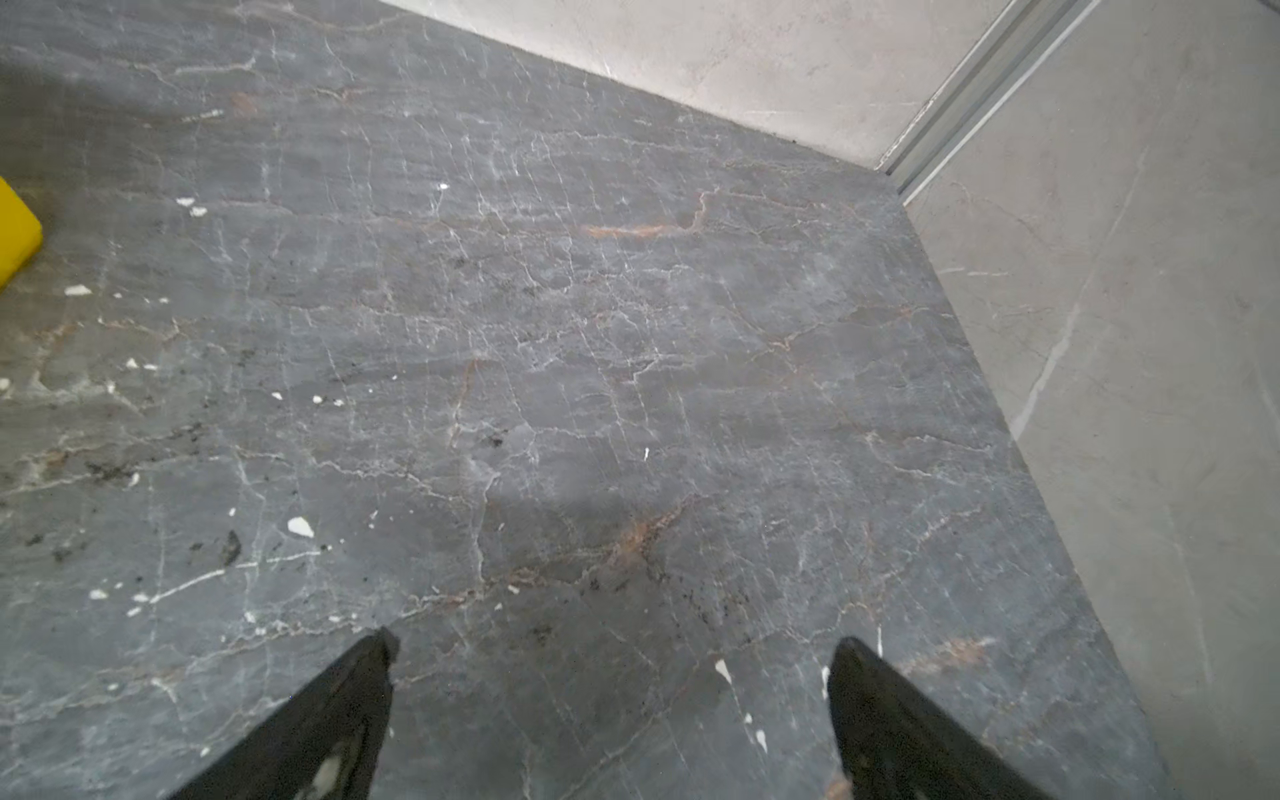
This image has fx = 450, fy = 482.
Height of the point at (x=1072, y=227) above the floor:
2.4 inches
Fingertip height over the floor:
3.0 inches
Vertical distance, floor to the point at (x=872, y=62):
2.4 inches
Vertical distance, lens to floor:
7.0 inches
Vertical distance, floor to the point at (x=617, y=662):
0.0 inches
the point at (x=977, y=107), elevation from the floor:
2.6 inches
